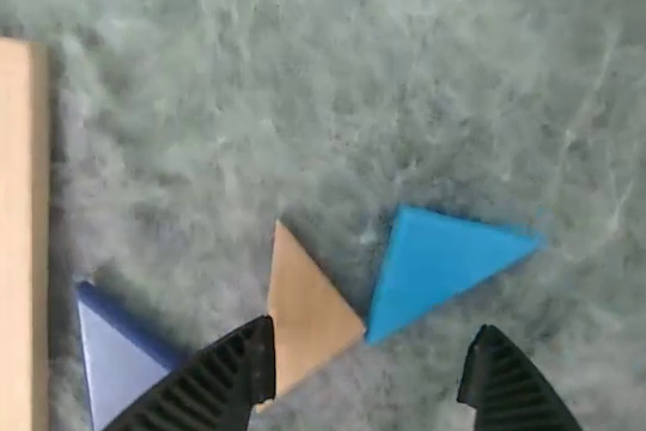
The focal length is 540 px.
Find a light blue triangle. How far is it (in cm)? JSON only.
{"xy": [437, 263], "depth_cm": 12.9}
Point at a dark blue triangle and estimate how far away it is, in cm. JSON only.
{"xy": [115, 351], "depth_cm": 13.3}
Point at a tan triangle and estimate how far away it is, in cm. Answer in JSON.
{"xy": [303, 323], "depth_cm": 13.5}
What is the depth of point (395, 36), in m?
0.125
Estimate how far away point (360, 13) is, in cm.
12.4
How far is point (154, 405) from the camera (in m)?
0.095
